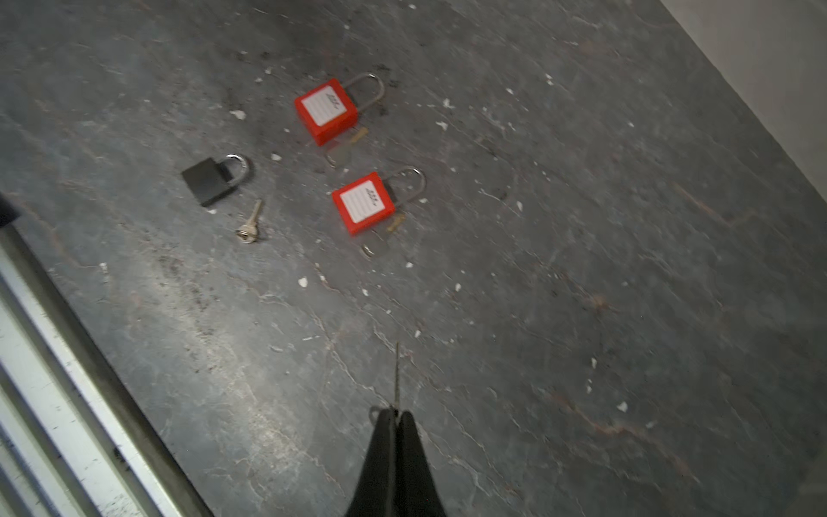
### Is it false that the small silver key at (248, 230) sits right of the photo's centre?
yes

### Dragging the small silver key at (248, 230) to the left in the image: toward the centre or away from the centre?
away from the centre

